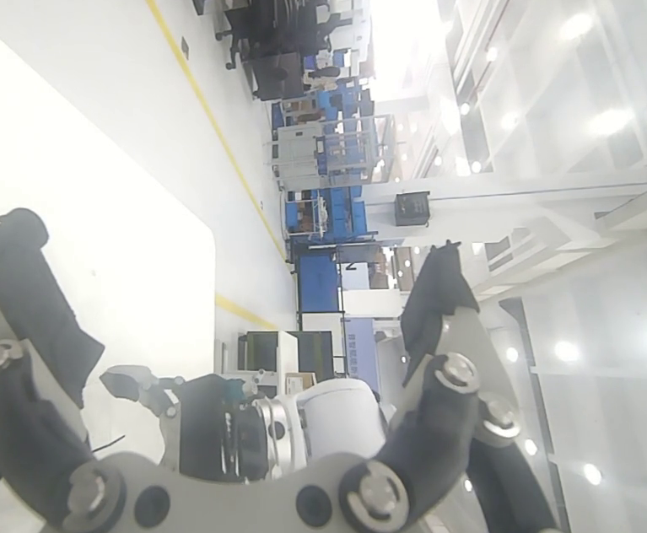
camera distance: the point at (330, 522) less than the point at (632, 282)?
Yes
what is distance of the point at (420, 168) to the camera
About 7.15 m
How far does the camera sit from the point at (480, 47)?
About 6.03 m
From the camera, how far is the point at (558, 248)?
About 5.35 m
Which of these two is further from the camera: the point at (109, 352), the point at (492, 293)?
The point at (492, 293)
